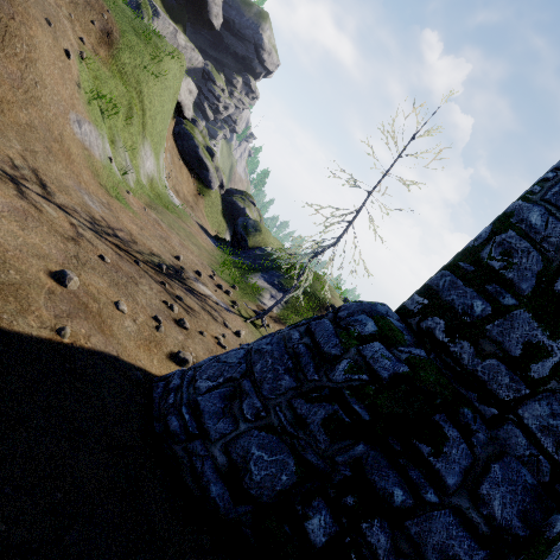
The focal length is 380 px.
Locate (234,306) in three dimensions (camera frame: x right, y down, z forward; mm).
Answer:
(-1495, 939, 12500)

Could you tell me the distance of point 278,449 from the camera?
12.9 ft

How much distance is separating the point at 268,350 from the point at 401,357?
1.56m

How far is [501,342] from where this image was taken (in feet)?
14.0

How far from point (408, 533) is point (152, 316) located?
5223 mm

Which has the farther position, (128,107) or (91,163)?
(128,107)

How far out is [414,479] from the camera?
3.75 meters

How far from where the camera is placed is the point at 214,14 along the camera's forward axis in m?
67.9

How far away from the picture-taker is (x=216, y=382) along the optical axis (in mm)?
4532

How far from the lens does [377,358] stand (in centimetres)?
410

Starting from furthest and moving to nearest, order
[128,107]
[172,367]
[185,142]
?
[185,142] → [128,107] → [172,367]

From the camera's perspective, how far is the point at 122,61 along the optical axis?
728 inches

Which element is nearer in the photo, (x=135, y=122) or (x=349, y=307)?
(x=349, y=307)

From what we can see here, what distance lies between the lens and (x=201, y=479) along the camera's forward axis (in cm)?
395

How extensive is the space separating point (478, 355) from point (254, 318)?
8845 millimetres

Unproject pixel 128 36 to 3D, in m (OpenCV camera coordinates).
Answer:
(-7.27, -11.64, 19.33)

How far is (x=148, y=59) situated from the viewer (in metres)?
20.0

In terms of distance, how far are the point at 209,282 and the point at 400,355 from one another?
9563 mm

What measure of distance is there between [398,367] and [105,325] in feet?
12.9

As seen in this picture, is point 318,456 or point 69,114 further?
point 69,114

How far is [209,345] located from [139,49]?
18.5 m

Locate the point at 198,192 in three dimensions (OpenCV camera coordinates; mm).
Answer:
(-8154, -8571, 39136)

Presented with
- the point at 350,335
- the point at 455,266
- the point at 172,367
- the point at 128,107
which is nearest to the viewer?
the point at 350,335
